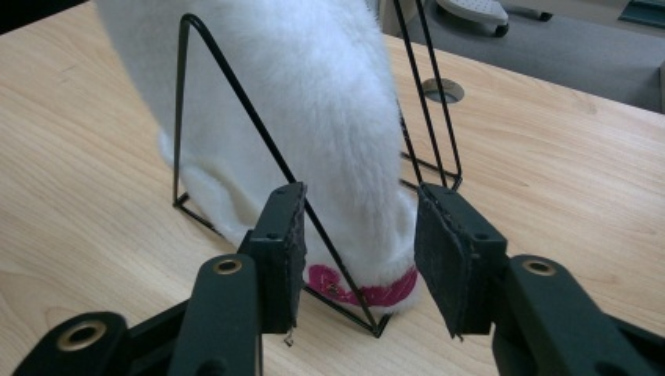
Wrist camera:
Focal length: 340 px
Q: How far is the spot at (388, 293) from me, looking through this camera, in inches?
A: 8 in.
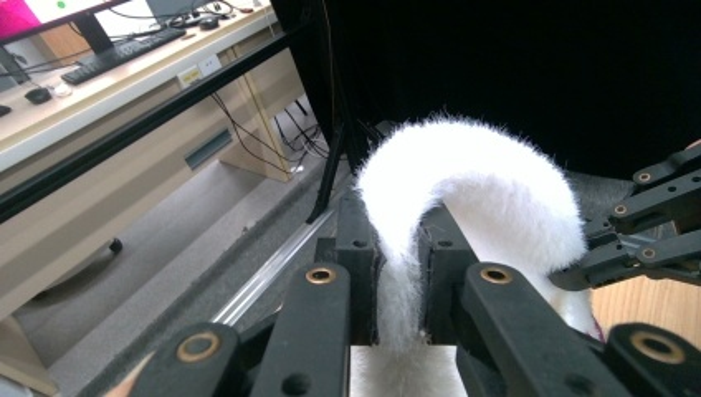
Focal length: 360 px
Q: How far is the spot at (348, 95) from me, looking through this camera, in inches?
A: 54 in.
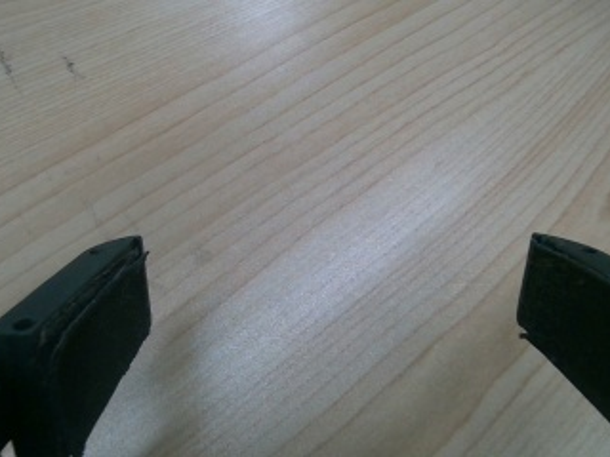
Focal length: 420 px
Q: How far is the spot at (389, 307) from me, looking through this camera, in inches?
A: 5 in.
